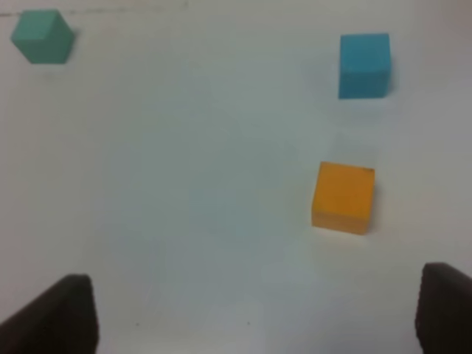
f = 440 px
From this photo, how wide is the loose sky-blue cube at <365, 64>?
~1.6 inches
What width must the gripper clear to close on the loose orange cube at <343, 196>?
~1.6 inches
